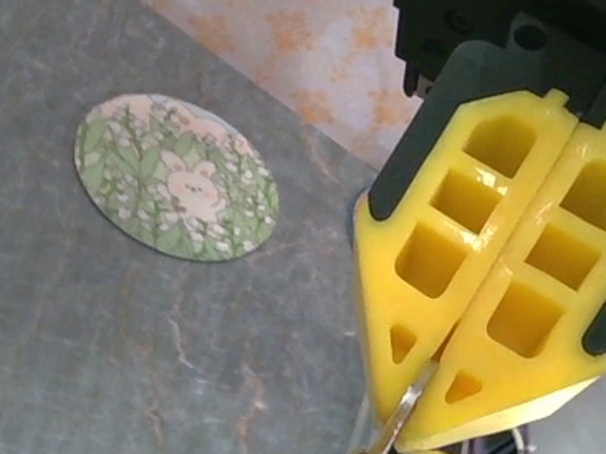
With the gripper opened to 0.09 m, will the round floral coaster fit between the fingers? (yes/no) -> no
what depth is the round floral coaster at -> approximately 0.552 m
